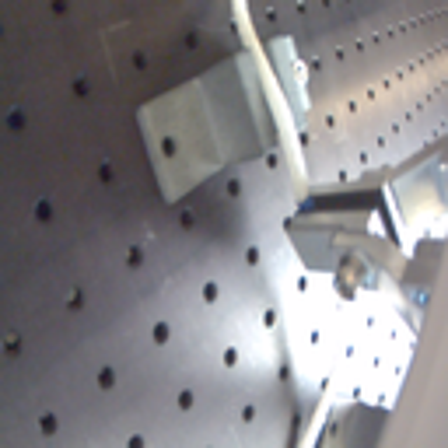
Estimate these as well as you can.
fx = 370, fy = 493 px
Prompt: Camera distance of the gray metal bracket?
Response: 133 millimeters

